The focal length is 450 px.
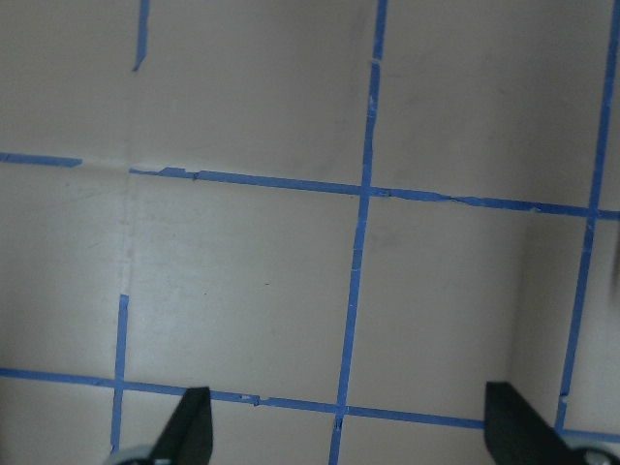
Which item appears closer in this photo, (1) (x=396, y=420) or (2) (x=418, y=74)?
(2) (x=418, y=74)

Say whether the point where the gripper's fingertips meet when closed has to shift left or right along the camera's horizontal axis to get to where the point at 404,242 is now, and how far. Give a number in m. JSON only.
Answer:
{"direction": "right", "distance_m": 0.086}

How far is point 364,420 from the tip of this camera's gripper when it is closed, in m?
0.366

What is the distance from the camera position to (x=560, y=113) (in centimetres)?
46.0

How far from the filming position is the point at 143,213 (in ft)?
1.576

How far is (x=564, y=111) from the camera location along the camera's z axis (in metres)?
0.460

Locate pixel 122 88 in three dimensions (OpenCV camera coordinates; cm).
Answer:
(-19.8, -15.0, 47.0)

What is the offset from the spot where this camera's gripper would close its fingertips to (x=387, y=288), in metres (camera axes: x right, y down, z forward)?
(0.068, 0.002, 0.320)

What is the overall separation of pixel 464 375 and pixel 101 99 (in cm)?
48.4

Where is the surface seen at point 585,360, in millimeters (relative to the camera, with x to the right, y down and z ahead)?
(293, 137, 480)

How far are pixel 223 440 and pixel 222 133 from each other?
0.335 metres

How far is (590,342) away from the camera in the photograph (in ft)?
1.569

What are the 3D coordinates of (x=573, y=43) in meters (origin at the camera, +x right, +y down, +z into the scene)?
(0.265, -0.192, 0.454)

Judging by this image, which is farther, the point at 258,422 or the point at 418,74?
the point at 258,422

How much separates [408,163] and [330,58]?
0.439ft

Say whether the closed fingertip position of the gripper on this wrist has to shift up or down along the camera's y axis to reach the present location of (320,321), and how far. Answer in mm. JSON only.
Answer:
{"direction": "down", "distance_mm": 38}

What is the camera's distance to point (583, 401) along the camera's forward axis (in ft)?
1.587

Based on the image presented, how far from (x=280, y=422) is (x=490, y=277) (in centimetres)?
27.6

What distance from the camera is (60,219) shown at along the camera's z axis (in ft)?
1.585

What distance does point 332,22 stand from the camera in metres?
0.459

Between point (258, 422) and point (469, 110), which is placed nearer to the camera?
point (469, 110)

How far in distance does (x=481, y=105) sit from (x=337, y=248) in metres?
0.209

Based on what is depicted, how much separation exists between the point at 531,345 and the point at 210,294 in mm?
347

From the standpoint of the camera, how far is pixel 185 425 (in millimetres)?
120

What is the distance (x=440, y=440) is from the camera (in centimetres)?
49.2
